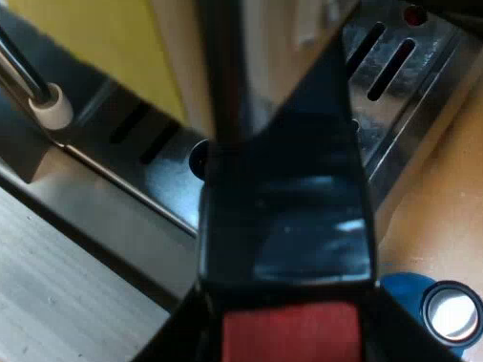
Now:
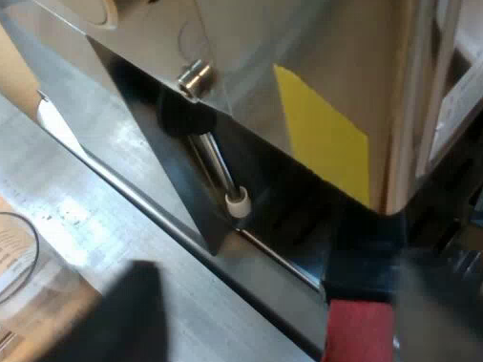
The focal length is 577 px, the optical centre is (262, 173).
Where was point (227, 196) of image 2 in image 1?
[30, 99]
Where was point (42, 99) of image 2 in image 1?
out of view
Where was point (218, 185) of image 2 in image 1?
[11, 83]
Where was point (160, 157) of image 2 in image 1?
out of view
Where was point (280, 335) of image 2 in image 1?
[125, 286]
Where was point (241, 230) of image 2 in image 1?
[65, 146]
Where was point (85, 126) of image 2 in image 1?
out of view
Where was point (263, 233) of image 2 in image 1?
[98, 149]
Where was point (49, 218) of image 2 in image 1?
out of view
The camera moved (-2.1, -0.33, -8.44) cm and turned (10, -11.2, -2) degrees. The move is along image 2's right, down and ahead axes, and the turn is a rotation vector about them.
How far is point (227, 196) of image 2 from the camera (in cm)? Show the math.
In image 1: (30, 99)
Lens distortion: small
Without the rotation = (30, 99) rotated by (-10, 11.2, 2) degrees = (155, 196)
Shift in x = 155 - 227 = -72 px
Pixels from centre = 155 - 262 = -107 px
Depth = (focal length * move right - pixels from centre * move ahead) / shift = (577 * (-2.1) - (-107) * (-8.44)) / (-72) = (-1211.7 - 903.08) / (-72) = -2114.78 / (-72) = 29.4 cm
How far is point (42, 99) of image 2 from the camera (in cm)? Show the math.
In image 1: out of view, so can't triangulate
Depth ~ 42.6 cm
